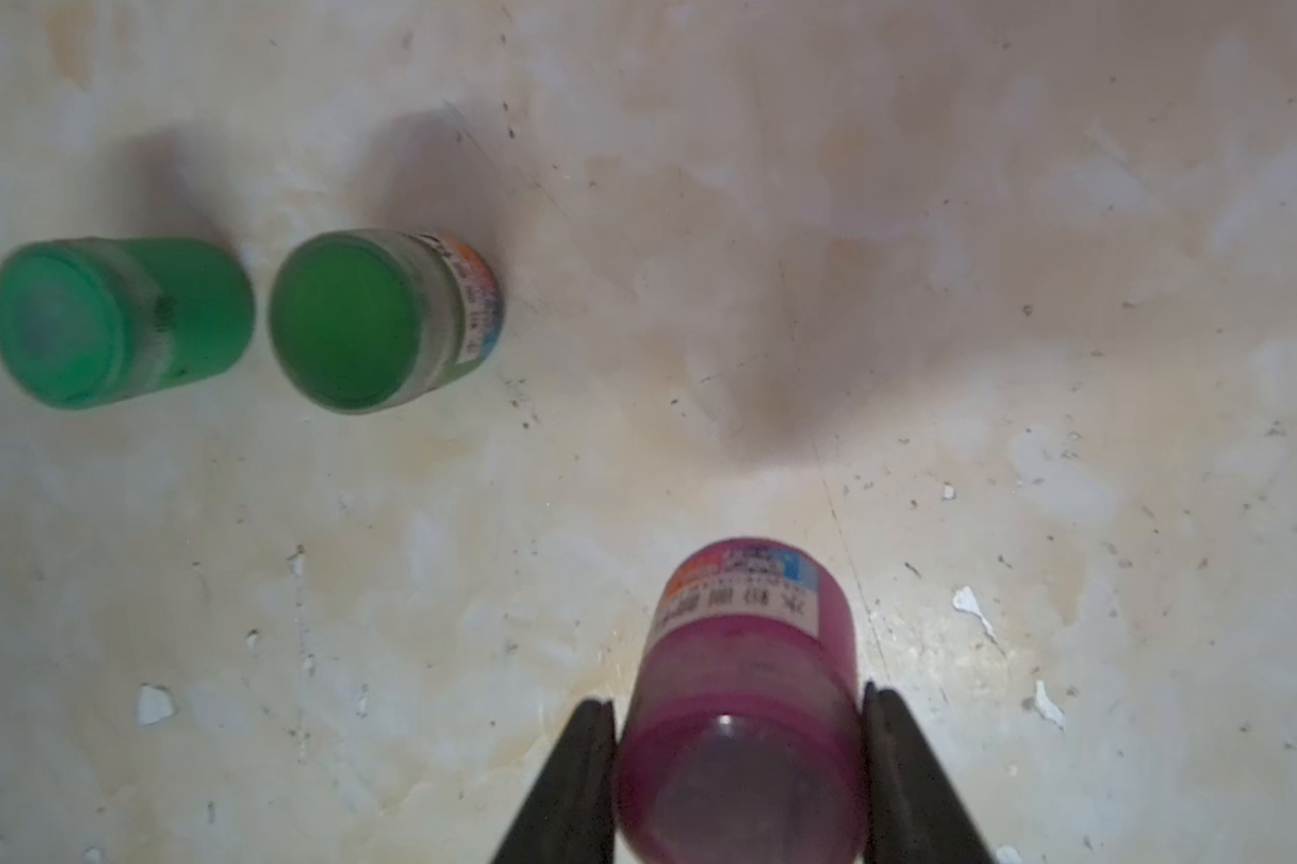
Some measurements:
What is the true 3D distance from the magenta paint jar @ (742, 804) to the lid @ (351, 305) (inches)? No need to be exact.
4 inches.

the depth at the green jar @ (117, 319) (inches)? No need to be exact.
6 inches.

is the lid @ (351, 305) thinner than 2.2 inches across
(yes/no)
Yes.

